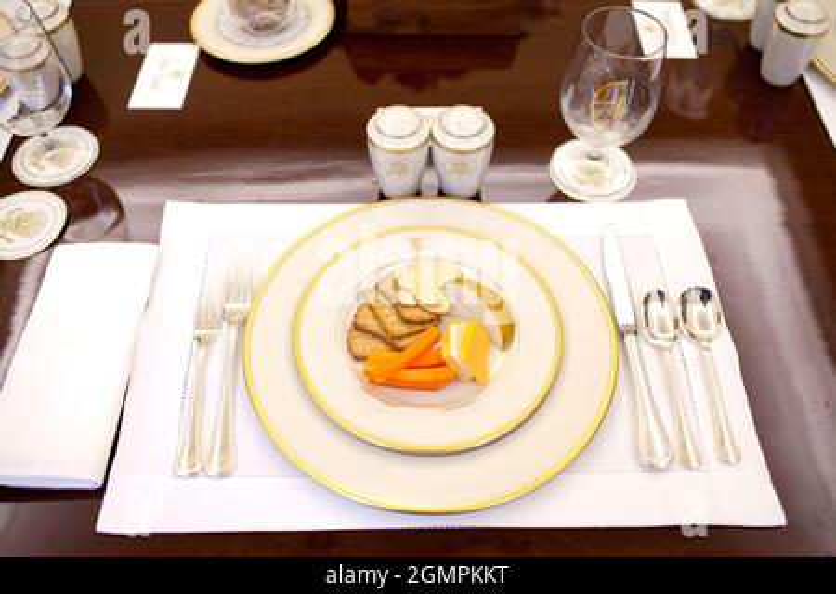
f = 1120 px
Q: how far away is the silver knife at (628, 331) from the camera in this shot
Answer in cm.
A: About 91.2 cm
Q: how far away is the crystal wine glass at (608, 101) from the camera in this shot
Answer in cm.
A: About 103.6 cm
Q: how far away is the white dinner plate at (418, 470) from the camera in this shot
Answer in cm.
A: About 82.7 cm
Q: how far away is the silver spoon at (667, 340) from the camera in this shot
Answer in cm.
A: About 90.5 cm
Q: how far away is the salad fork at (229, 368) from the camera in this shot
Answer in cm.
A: About 89.3 cm
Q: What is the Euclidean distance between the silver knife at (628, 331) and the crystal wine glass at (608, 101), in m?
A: About 0.242 m
